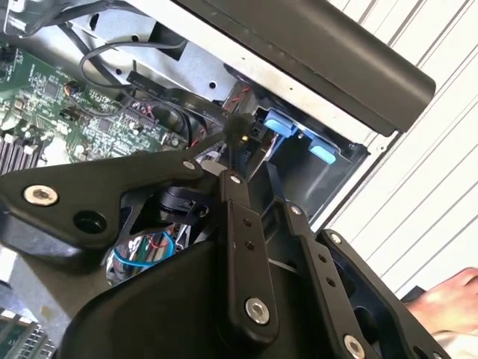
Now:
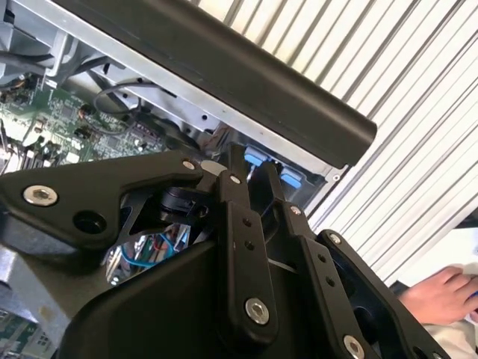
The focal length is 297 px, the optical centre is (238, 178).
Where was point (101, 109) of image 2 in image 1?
[91, 84]
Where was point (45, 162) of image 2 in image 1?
[26, 148]
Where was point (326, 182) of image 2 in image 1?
[368, 154]
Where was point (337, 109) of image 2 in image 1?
[386, 58]
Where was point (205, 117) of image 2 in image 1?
[213, 85]
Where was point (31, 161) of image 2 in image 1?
[11, 147]
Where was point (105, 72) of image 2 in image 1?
[92, 28]
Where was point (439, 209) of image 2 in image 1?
[469, 201]
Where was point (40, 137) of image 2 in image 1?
[22, 120]
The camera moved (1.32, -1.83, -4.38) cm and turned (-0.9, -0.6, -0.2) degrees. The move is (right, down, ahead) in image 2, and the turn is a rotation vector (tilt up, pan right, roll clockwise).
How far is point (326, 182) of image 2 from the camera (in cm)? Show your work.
Same point in image 1: (368, 154)
Lens distortion: small
Corrected for the turn = (368, 154) rotated by (0.9, 0.6, 0.2) degrees = (372, 150)
Disparity in x = 372 − 326 = 46 px
Pixels from centre = 372 − 238 = 134 px
Depth = (focal length × move right − pixels from centre × move ahead) / disparity = (297 × 1.32 − 134 × (-4.38)) / 46 = (392.04 − (-586.92)) / 46 = 978.96 / 46 = 21.3 cm
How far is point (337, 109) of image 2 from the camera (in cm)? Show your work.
Same point in image 1: (386, 58)
Lens distortion: small
Corrected for the turn = (386, 58) rotated by (0.9, 0.6, 0.2) degrees = (391, 52)
Disparity in y = 52 − 109 = -57 px
Pixels from centre = 52 − 178 = -126 px
Depth = (focal length × move down − pixels from centre × move ahead) / disparity = (297 × (-1.83) − (-126) × (-4.38)) / (-57) = (-543.51 − 551.88) / (-57) = -1095.39 / (-57) = 19.2 cm
